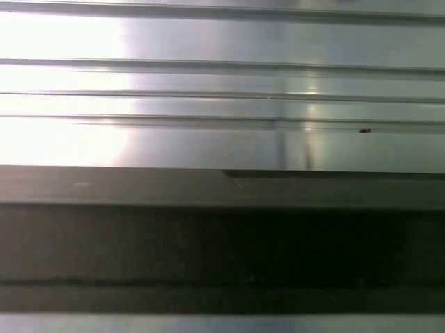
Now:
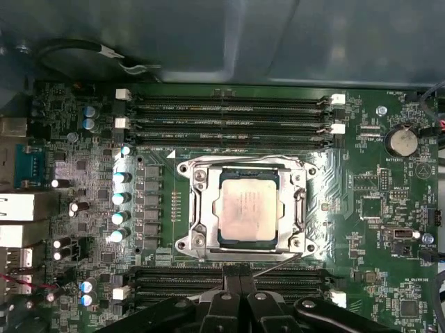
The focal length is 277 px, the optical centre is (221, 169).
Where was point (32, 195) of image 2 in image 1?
out of view
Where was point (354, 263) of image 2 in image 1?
out of view
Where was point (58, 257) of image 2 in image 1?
out of view
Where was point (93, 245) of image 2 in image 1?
out of view
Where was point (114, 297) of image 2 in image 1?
out of view
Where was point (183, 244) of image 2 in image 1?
out of view
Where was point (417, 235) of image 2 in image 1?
out of view
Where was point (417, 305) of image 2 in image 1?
out of view
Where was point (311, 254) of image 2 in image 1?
out of view
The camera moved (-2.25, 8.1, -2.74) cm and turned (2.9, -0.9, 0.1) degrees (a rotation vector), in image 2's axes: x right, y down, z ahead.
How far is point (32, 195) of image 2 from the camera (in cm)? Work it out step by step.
In image 1: out of view, so can't triangulate
Depth ≈ 17.1 cm
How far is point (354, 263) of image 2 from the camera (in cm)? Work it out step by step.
In image 1: out of view, so can't triangulate
Depth ≈ 20.2 cm
